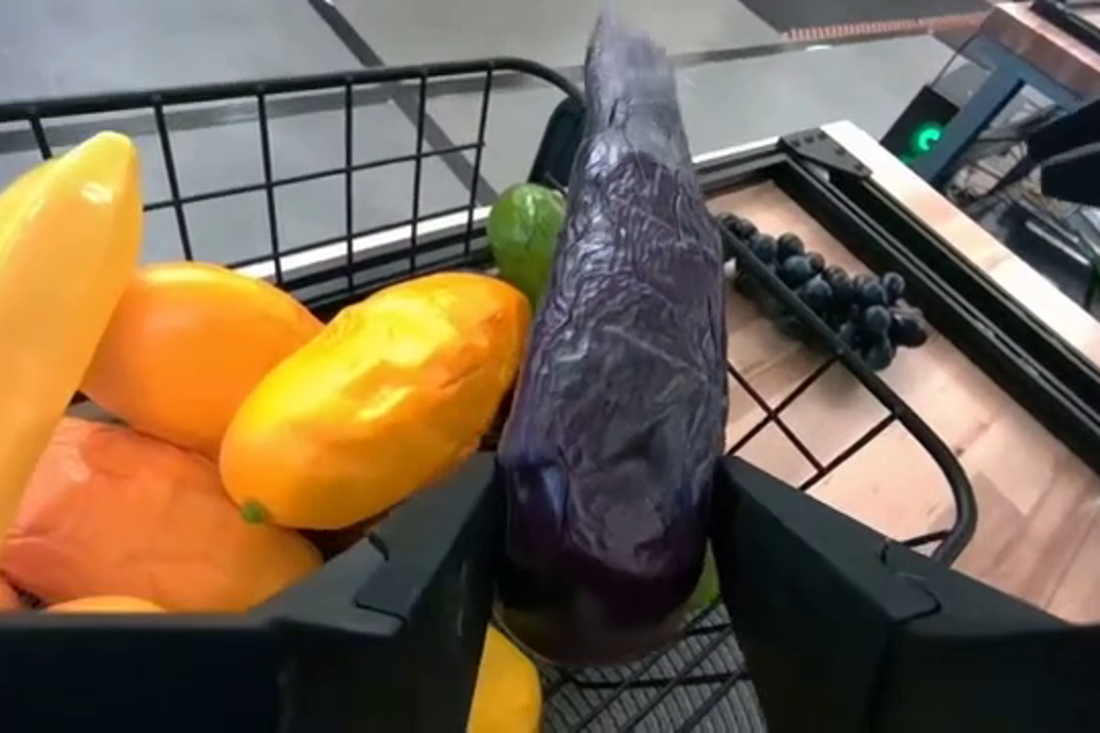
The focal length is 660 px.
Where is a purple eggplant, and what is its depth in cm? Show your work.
Pixel: (626, 349)
Opposite edges: (534, 326), (727, 359)
Apparent span = √((727 - 534)² + (359 - 326)²) = 196 px
Physical span ≈ 3.1 cm
Depth = focal length · physical span / apparent span = 660 · 3.1 / 196 = 10.4 cm
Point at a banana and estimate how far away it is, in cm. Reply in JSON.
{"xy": [3, 349], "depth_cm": 14.6}
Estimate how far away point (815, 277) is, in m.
0.377
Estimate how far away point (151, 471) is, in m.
0.193
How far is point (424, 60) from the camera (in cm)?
201.7
